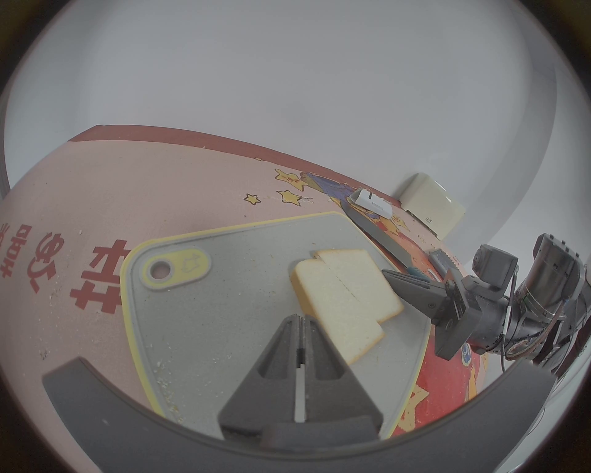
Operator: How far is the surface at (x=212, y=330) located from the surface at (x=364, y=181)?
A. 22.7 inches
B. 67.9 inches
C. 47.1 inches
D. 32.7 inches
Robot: A
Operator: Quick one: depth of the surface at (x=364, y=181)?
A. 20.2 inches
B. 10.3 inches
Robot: A
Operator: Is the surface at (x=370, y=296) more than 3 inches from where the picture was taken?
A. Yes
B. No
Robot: A
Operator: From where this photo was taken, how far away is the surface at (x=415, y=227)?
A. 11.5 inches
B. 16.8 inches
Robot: B
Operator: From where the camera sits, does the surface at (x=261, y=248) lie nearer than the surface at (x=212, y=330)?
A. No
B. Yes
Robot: A
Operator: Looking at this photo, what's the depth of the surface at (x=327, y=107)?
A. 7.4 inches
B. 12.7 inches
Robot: B
